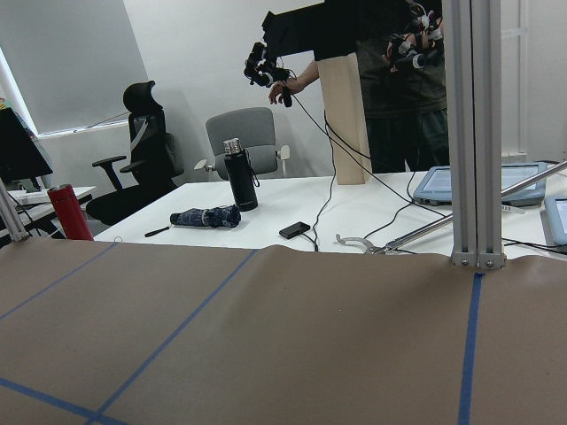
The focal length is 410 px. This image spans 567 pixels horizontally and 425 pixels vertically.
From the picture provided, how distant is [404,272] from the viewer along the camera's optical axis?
0.634 meters

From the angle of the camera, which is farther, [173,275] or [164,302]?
[173,275]

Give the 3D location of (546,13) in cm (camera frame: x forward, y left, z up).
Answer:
(197.3, -127.6, 96.1)

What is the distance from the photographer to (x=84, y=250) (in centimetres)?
100.5

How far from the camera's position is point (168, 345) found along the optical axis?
59.0 cm

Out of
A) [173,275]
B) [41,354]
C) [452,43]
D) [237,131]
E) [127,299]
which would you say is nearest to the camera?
[452,43]

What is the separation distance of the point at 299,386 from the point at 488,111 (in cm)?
40.2

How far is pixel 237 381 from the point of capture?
49.9cm

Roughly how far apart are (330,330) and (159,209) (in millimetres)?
1100

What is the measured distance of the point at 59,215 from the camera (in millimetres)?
1152

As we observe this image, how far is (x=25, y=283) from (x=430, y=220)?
0.938m

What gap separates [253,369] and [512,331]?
311 mm

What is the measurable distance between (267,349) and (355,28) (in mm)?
922

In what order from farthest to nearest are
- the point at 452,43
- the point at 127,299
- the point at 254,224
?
the point at 254,224, the point at 127,299, the point at 452,43

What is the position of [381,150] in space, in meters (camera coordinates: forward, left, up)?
(1.640, -0.395, 0.244)

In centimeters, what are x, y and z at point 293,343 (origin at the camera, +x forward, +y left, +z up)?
(54.0, -1.5, -17.4)

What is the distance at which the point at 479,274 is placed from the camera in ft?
1.918

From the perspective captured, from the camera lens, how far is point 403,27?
1085mm

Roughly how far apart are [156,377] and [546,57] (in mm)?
2340

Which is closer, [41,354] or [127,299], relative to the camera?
[41,354]

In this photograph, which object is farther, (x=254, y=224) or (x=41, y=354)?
(x=254, y=224)

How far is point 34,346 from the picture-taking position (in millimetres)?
661

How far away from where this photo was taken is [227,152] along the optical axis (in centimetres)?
125.1
